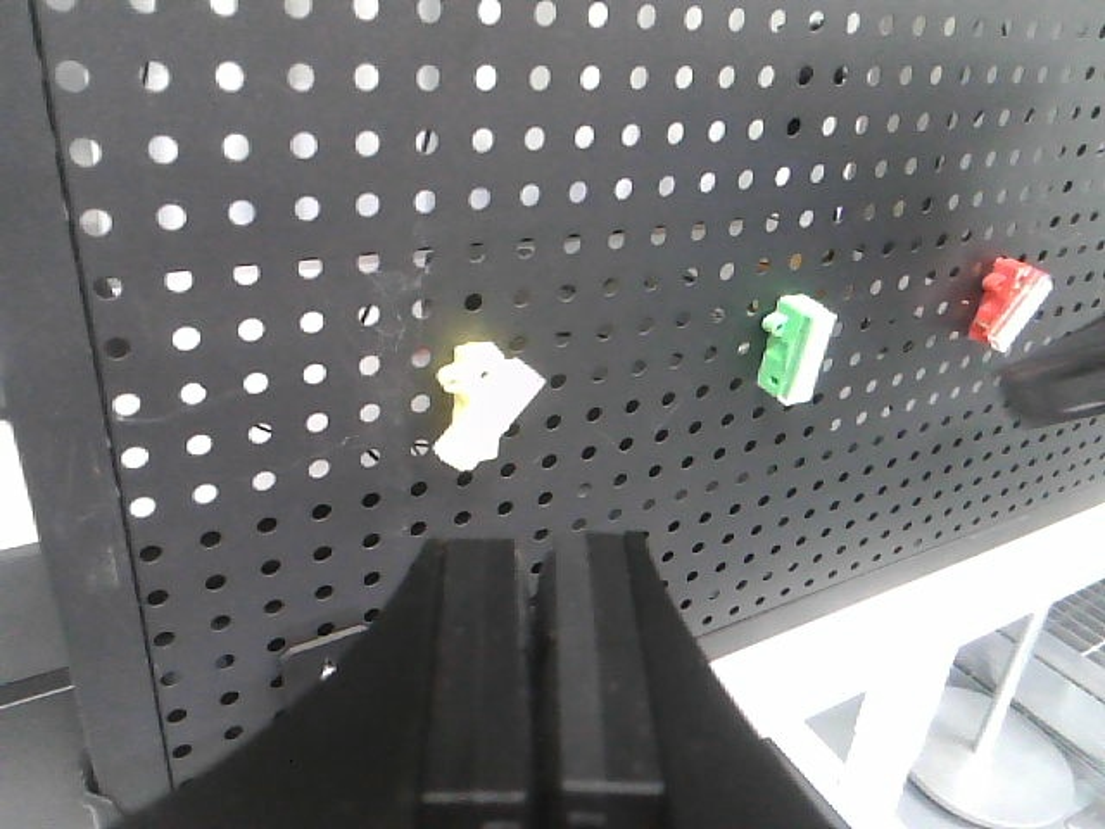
Operator: Can you estimate how long the red switch at (1014, 285) is? In cm, please. Digits only.
Robot: 3.6
Operator: Give me the range from the camera to the red switch at (1014, 285). In cm, please. Digits only.
Robot: 36.5
